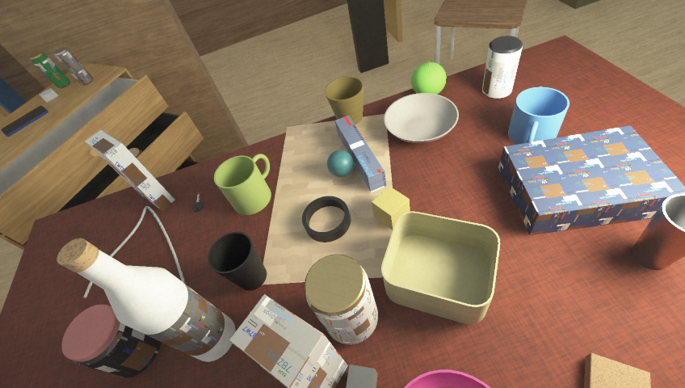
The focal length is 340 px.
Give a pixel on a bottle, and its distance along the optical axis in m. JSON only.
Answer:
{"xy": [153, 301], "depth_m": 0.409}

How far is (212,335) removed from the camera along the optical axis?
1.676 feet

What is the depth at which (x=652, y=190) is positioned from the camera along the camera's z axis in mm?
526

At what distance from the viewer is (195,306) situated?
0.47 m

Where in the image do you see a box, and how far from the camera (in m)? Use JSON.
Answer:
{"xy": [130, 169], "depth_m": 0.686}

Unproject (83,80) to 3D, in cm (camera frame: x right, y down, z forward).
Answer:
(-100.7, -44.1, 133.1)

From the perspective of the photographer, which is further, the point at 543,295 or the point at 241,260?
the point at 241,260

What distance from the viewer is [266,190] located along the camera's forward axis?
0.72 metres

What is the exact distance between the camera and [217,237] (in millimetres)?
705

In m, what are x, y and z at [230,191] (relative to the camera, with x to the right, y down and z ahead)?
(-0.218, -0.004, 0.666)

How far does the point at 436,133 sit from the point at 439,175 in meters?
0.12

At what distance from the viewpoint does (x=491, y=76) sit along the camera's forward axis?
76.6 centimetres

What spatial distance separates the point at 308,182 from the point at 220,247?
0.802ft

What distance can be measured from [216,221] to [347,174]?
0.981 feet

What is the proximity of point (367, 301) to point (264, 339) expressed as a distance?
13.7 centimetres

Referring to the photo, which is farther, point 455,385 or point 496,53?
point 496,53

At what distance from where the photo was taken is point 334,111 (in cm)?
81.3

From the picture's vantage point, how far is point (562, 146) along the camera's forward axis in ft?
2.00

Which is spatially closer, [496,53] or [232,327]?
[232,327]

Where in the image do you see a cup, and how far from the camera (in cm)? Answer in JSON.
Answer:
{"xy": [235, 255], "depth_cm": 61.2}
